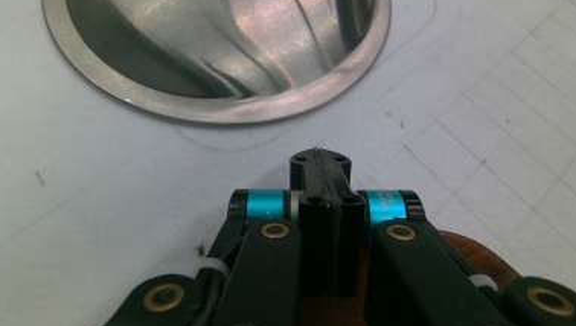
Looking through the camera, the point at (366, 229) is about 0.08 metres away.
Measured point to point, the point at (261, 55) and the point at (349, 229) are 0.08 metres apart.
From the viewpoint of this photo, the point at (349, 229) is 0.07 metres away.
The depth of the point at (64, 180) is 0.11 metres.
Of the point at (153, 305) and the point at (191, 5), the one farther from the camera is the point at (191, 5).
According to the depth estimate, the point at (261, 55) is 0.13 metres from the camera.
